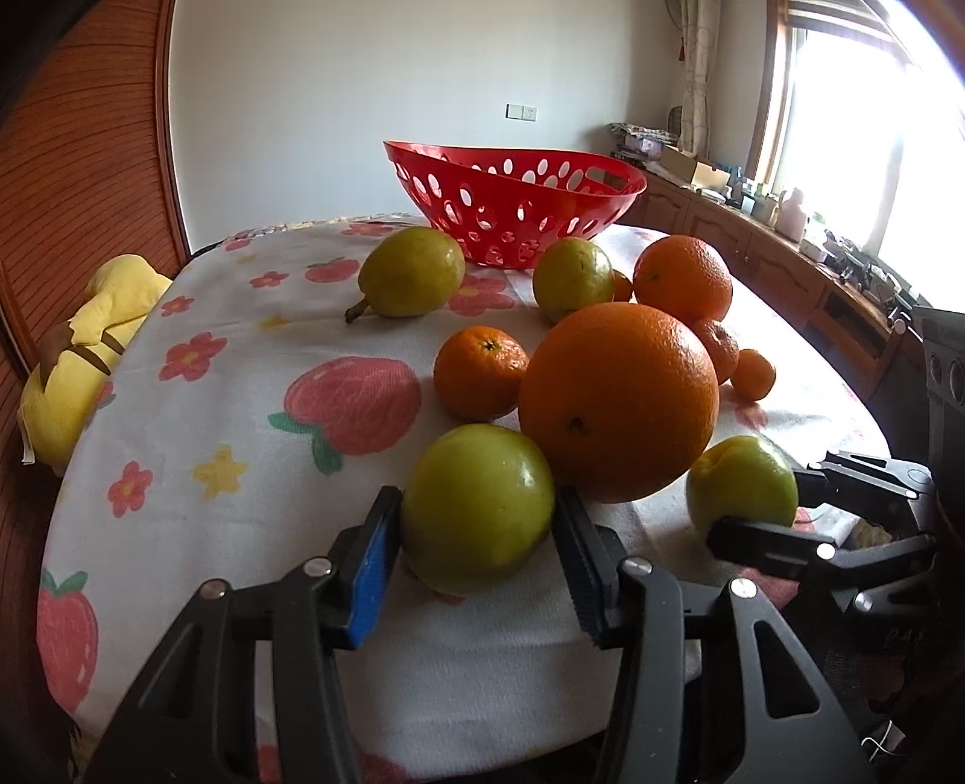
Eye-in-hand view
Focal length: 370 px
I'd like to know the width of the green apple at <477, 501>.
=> 4.4 cm
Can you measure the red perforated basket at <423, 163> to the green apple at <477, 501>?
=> 23.0 cm
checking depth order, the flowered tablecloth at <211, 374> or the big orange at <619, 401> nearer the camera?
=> The big orange
